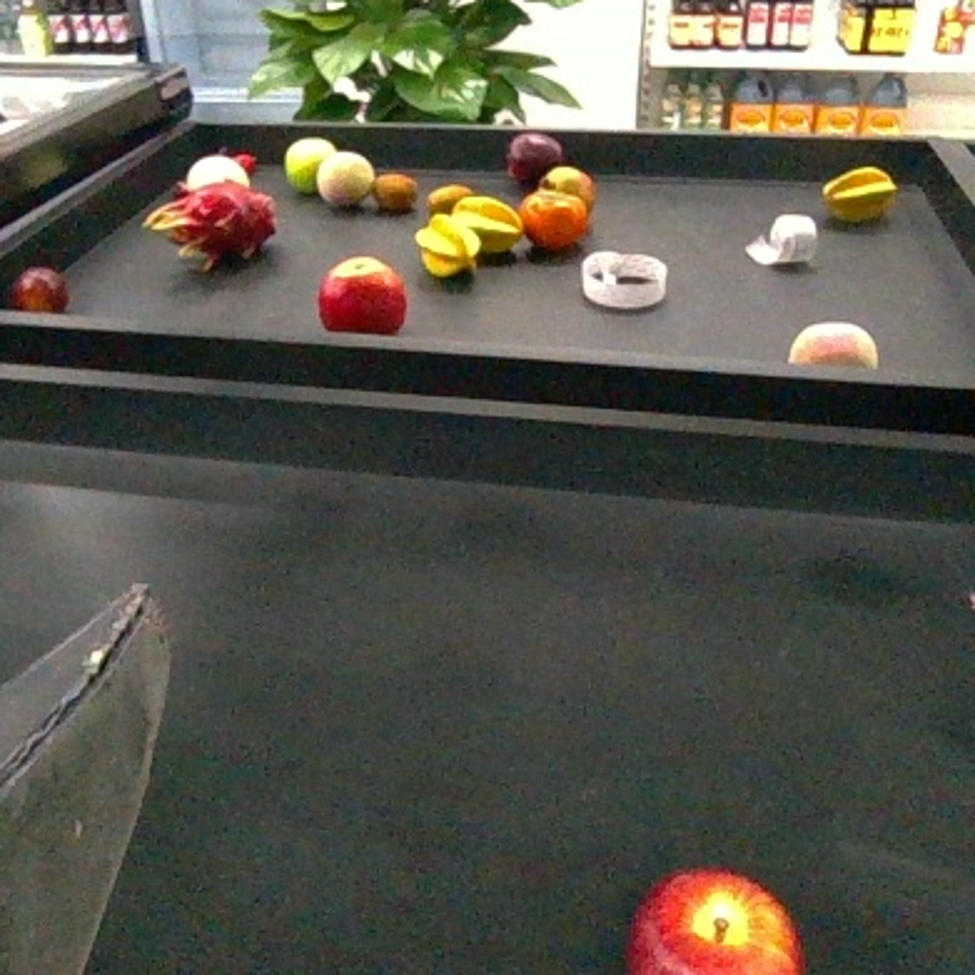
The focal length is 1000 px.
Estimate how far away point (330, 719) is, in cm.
62.7
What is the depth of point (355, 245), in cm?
131.8
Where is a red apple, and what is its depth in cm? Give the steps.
Position in the image: (714, 926)
Edge pixels: (634, 922), (791, 922)
Span in pixels = 791 - 634 = 157 px
True span ≈ 7.2 cm
Distance from the camera = focal length · true span / span in pixels = 1000 · 7.2 / 157 = 45.9 cm
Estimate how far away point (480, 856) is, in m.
0.544
